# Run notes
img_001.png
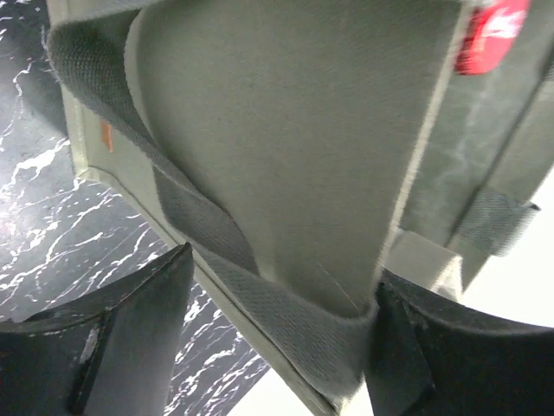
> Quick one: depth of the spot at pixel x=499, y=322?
It's about 7.0 cm away.
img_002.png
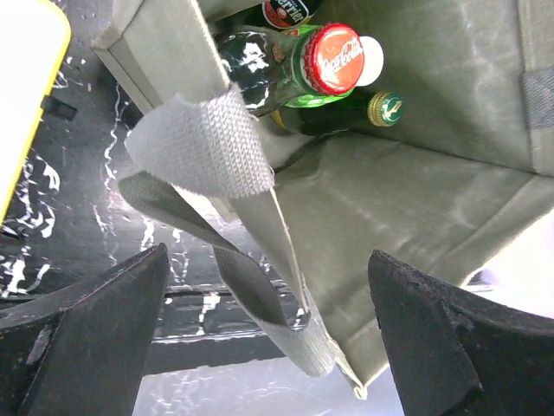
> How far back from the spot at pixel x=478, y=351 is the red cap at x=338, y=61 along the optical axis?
by 6.6 cm
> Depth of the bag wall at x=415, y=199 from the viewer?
30.1 cm.
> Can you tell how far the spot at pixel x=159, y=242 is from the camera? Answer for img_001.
That's 42.0 cm.
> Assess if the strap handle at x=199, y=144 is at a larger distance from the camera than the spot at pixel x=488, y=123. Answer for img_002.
No
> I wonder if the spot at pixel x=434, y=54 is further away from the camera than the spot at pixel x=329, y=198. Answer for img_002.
No
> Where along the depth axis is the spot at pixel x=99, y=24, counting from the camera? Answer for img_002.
Close to 32.8 cm.
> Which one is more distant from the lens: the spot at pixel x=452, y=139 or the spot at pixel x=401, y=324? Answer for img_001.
The spot at pixel x=452, y=139 is deeper.
